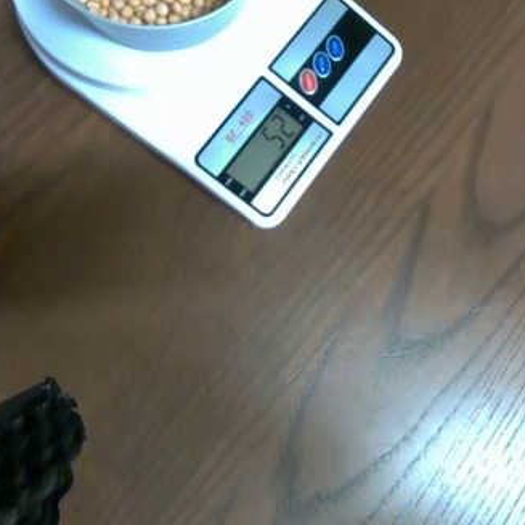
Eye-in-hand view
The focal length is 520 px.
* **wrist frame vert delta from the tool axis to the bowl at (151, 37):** up: 4.7 cm
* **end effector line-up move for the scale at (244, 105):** left: 4.3 cm / up: 0.6 cm
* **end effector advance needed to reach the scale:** 24.0 cm
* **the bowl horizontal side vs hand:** left
